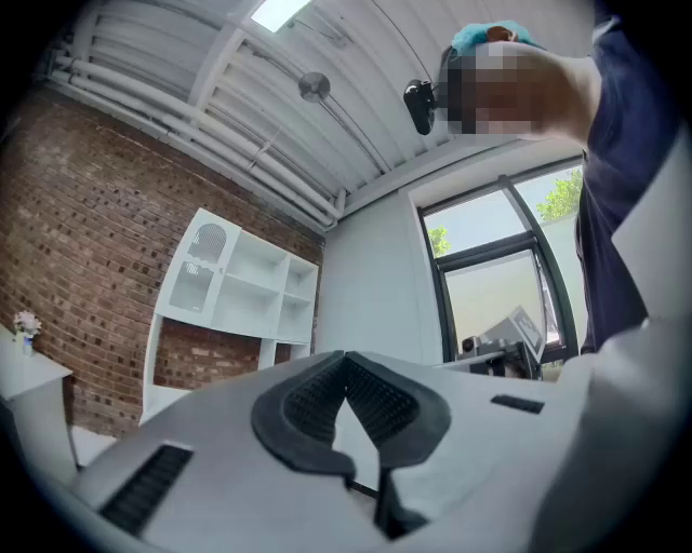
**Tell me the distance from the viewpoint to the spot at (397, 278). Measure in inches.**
Maybe 48.7 in.

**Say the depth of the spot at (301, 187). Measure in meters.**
Around 1.328 m.

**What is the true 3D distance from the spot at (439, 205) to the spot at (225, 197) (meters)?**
Best guess: 2.071 m.

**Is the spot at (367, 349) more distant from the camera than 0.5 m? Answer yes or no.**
Yes.

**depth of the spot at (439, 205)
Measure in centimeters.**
Maybe 148.8 cm.

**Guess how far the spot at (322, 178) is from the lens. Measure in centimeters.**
I'd estimate 168.3 cm.

